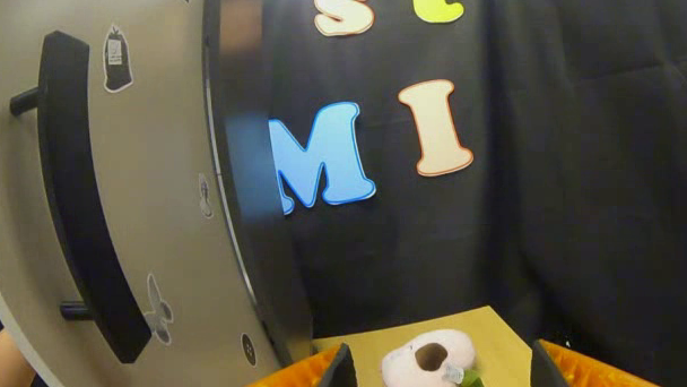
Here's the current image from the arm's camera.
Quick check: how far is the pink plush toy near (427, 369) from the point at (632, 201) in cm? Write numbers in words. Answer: fifty-eight centimetres
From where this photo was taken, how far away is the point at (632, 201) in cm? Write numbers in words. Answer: fifty-nine centimetres
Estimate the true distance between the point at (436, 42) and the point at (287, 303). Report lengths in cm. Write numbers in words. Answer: ninety centimetres
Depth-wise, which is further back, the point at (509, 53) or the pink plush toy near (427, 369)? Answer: the point at (509, 53)
